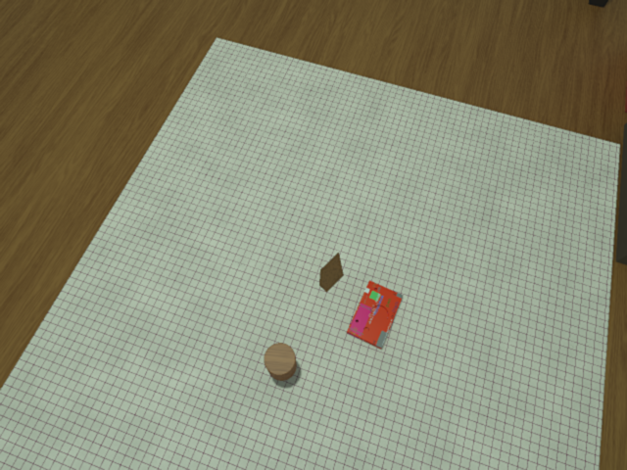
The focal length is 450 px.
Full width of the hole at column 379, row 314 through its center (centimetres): 2.9
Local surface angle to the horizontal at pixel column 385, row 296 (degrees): 0
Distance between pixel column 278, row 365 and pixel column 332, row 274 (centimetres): 16.8
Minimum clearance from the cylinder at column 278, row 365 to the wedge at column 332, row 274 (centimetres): 11.4
